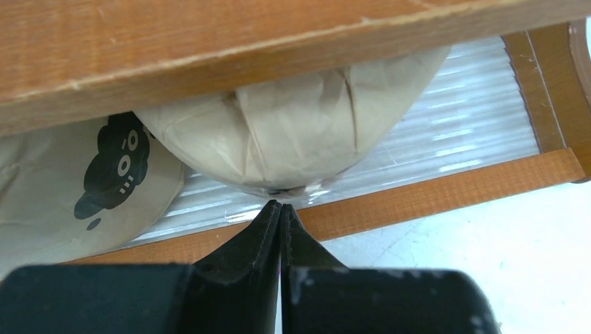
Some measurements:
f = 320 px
what's the real distance the plain-faced brown roll located at (x=306, y=133) to the surface at (x=463, y=114)
Straight line: 0.17 metres.
what's the real distance the surface at (x=560, y=145) to the surface at (x=4, y=185)
Straight line: 0.26 metres.
what's the real distance the surface at (x=344, y=127) to the surface at (x=144, y=222)
Straight line: 0.12 metres.
what's the real distance the surface at (x=41, y=203) to the surface at (x=242, y=249)
Straight line: 0.06 metres.
the depth at the plain-faced brown roll located at (x=306, y=133)?
0.08 metres from the camera.
Out of the surface at (x=144, y=222) and the surface at (x=344, y=127), which one is the farther away?
The surface at (x=144, y=222) is the farther one.
Are the camera and the surface at (x=41, y=203) separated by more than 0.21 metres? Answer yes or no.
no
